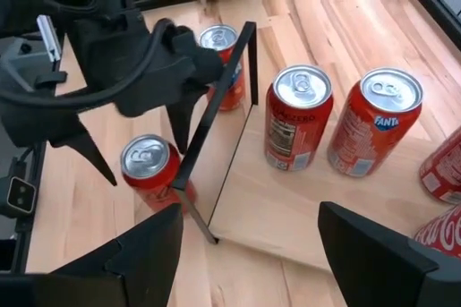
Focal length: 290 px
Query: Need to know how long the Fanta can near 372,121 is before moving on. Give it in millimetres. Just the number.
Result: 131
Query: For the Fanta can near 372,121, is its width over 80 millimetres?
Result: no
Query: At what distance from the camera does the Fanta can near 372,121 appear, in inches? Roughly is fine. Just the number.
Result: 11
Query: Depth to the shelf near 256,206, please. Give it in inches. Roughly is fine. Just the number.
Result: 14
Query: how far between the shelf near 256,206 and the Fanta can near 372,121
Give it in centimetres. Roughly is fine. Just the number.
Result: 16
